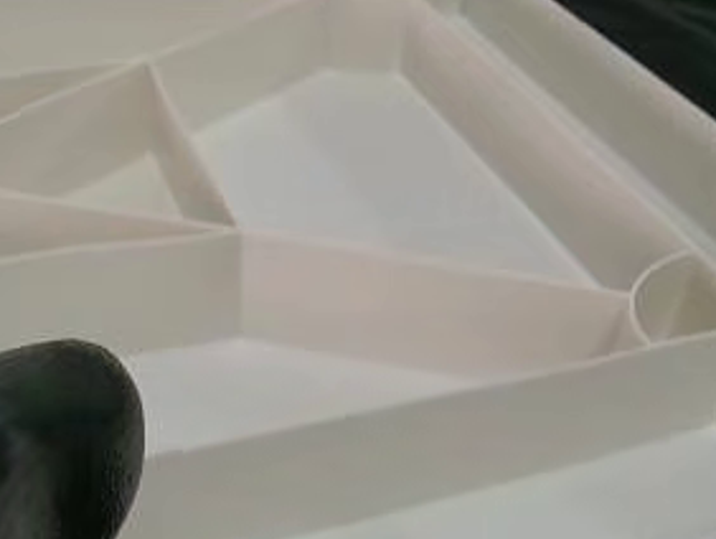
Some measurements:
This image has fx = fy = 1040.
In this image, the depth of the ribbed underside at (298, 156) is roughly 344 millimetres.
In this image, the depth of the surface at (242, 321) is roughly 258 millimetres.
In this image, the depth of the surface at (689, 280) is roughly 266 millimetres.
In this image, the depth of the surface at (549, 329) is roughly 247 millimetres.
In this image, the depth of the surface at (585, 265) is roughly 298 millimetres.
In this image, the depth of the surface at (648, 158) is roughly 338 millimetres.
